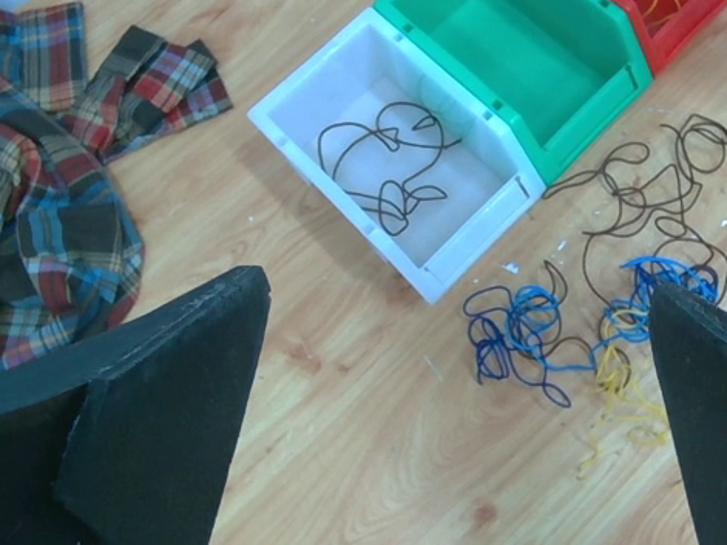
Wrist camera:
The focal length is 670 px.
Before I go further, how long is the white bin at (368, 71)? A rough figure will do.

Somewhere around 7 inches.

Grasp planning: width of the white bin at (368, 71)? A rough figure will do.

About 5 inches.

Say the depth of the white bin at (368, 71). A rough figure will do.

Maybe 21 inches.

